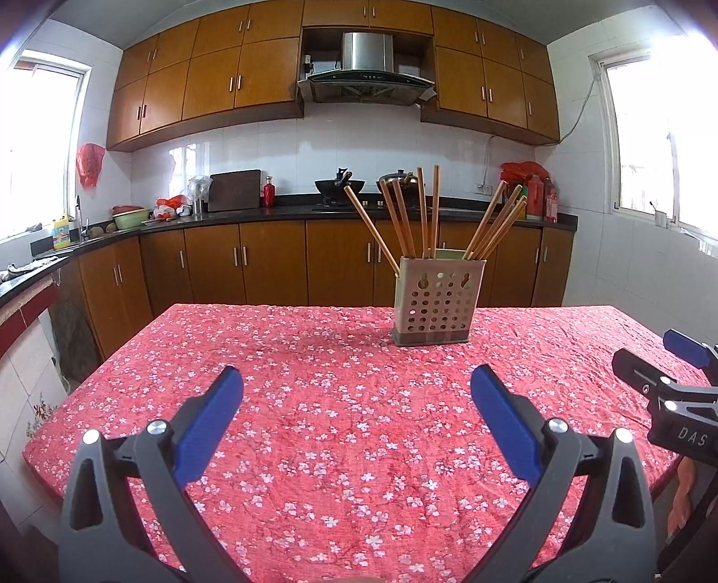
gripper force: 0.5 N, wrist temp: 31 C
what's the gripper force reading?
The gripper force reads 0.5 N.
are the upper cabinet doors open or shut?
The upper cabinet doors are shut.
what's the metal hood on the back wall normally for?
Extracting cooking smoke and fumes
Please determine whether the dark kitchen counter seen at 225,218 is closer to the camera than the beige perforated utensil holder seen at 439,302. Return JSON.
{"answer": false}
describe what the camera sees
A kitchen with brown cabinets and a dark counter, with a perforated holder of wooden sticks on a table covered in red floral cloth, and gripper jaws in the foreground.
